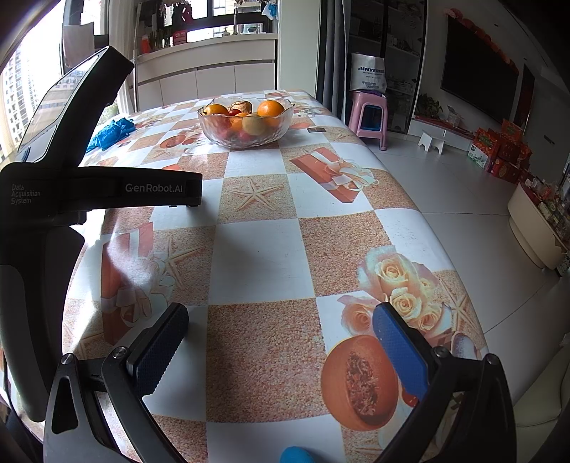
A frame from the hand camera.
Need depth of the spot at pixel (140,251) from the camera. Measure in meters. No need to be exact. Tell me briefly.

In camera coordinates, the spot at pixel (140,251) has a depth of 0.14 m.

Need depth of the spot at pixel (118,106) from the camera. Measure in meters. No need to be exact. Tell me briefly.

In camera coordinates, the spot at pixel (118,106) has a depth of 1.11 m.

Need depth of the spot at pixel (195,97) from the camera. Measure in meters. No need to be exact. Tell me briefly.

In camera coordinates, the spot at pixel (195,97) has a depth of 1.27 m.

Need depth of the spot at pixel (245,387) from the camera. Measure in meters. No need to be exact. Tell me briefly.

In camera coordinates, the spot at pixel (245,387) has a depth of 0.09 m.

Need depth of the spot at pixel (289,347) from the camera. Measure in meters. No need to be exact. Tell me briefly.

In camera coordinates, the spot at pixel (289,347) has a depth of 0.10 m.

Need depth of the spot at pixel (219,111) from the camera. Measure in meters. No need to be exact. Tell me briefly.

In camera coordinates, the spot at pixel (219,111) has a depth of 0.23 m.

